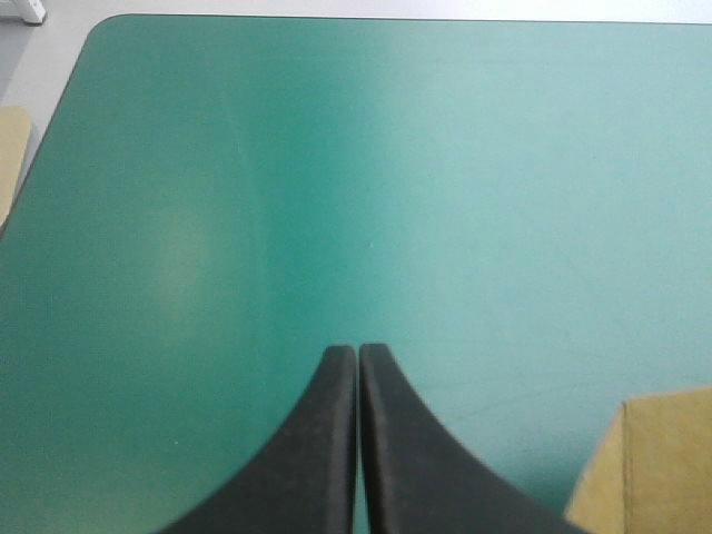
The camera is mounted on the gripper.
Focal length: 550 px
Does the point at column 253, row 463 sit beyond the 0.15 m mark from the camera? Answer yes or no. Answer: No.
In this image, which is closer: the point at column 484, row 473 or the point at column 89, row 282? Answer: The point at column 484, row 473.
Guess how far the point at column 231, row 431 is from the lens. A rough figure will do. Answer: Roughly 0.32 m.
